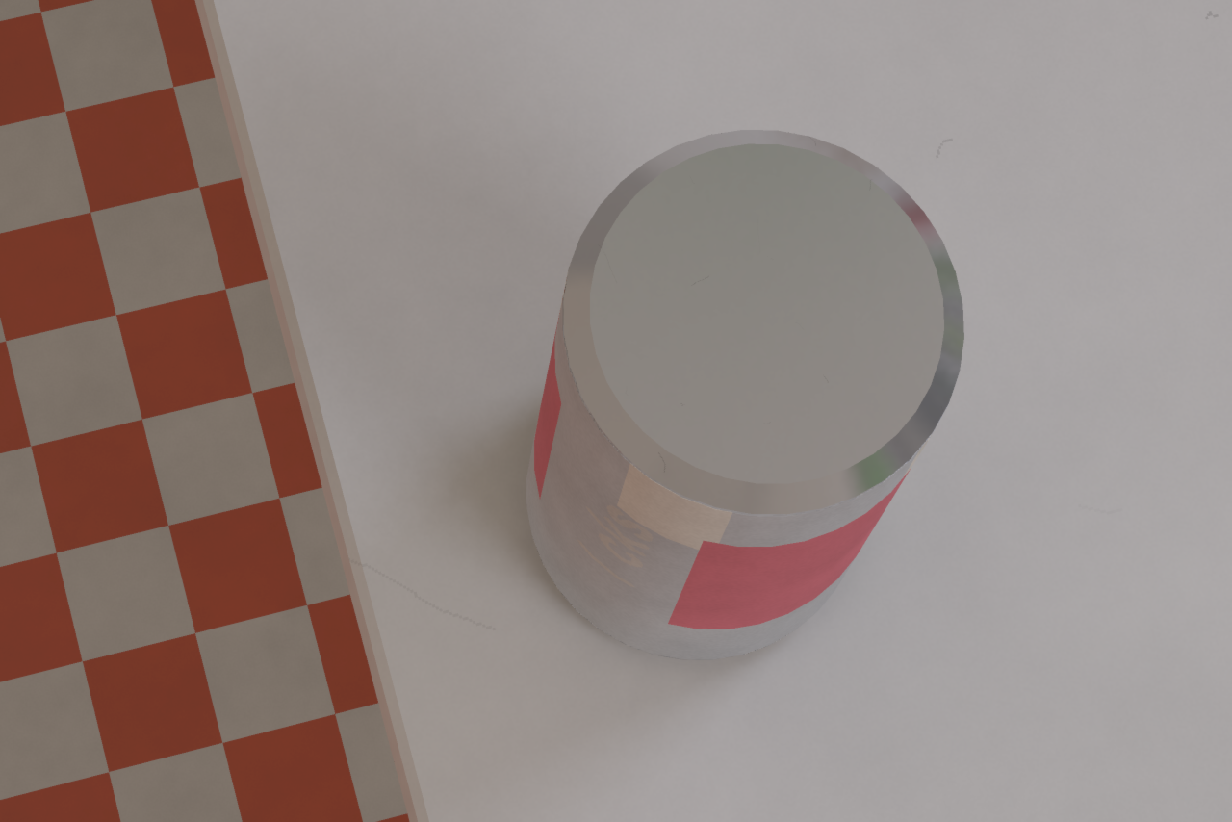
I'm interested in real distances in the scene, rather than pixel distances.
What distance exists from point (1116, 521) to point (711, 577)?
4.67 inches

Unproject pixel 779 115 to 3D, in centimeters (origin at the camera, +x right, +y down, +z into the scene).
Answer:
(3.3, -6.0, 68.8)

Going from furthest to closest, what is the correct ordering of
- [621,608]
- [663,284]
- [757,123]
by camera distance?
1. [757,123]
2. [621,608]
3. [663,284]

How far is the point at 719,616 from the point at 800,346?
0.274 ft

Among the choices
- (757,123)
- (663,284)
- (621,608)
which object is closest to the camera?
(663,284)

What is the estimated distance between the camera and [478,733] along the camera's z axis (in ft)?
2.126

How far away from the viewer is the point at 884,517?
666 millimetres

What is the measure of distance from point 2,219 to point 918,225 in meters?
1.062

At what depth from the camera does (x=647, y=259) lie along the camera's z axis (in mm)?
548

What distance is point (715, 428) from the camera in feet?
1.775

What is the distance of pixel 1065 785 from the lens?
0.654 m

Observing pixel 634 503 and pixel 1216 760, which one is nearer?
pixel 634 503

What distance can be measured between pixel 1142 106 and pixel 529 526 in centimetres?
15.5

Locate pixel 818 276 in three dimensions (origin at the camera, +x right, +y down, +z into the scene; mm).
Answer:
(33, -22, 550)

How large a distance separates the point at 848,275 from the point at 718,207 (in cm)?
2.4

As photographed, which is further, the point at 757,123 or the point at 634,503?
the point at 757,123

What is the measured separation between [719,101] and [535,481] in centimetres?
10.2

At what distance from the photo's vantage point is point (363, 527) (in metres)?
0.657

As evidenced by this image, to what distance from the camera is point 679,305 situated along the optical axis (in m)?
0.546

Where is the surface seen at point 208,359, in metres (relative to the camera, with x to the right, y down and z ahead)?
(-0.187, -0.024, 1.550)

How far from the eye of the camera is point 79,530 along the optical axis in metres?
1.523

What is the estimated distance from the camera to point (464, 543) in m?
0.658
